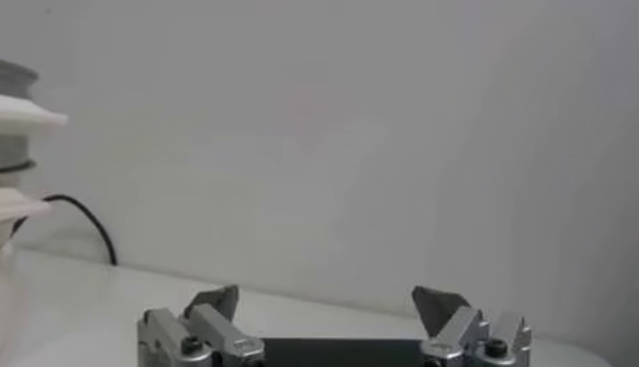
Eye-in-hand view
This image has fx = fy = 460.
the spot at [41, 206] vs the spot at [247, 112] closest: spot at [41, 206]
the spot at [272, 32] distance from lens (m): 0.553
depth of the spot at [65, 147] (m): 0.604
the spot at [356, 300] depth value (m): 0.567
camera depth of the spot at [404, 178] (m): 0.545
